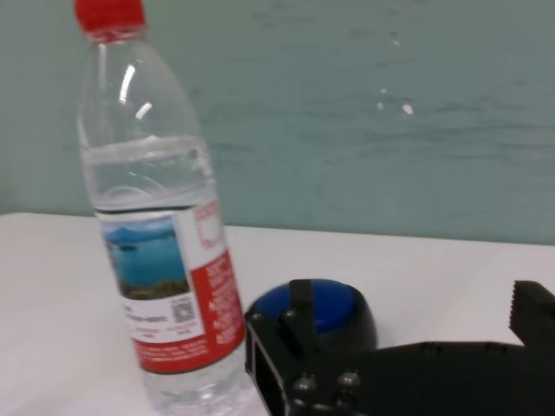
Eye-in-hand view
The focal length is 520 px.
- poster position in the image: no poster visible
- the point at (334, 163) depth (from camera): 54.0 centimeters
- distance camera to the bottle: 25.2 centimeters
